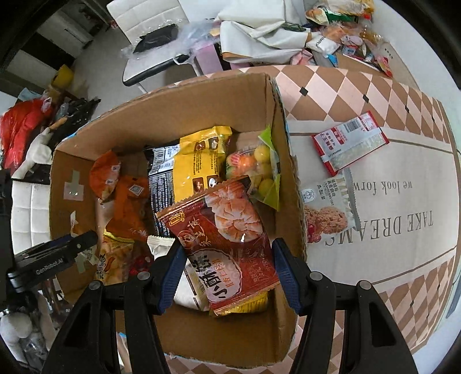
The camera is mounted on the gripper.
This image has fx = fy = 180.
To grasp the red pastry packet at <218, 227>, what opening width is needed?
A. 50 millimeters
B. 34 millimeters
Answer:
A
Which is nearer in depth, the box at <245, 103> or the red pastry packet at <218, 227>?
A. the red pastry packet
B. the box
Answer:
A
